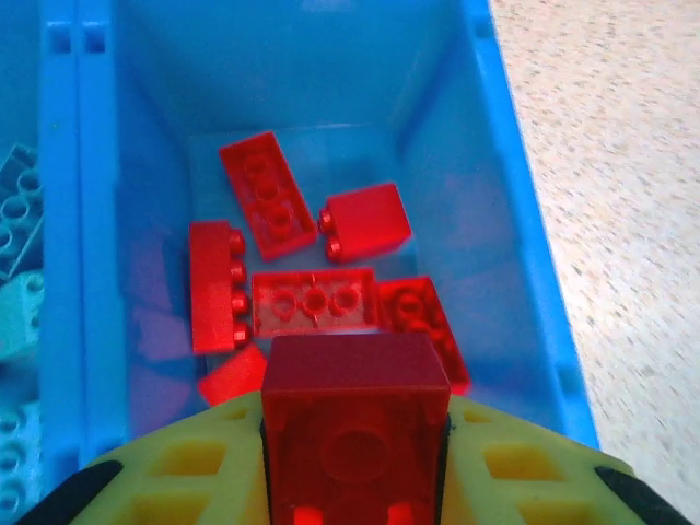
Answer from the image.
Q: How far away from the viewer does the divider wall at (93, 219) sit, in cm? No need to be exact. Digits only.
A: 13
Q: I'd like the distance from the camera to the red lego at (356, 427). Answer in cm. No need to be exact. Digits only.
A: 7
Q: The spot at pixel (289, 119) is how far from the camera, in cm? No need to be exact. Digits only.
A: 25
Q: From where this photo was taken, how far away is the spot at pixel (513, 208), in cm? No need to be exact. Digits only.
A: 15
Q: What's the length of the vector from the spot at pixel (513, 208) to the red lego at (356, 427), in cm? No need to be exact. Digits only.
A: 11
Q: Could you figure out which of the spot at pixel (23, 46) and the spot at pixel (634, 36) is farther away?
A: spot at pixel (634, 36)
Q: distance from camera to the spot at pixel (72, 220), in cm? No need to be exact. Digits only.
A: 13
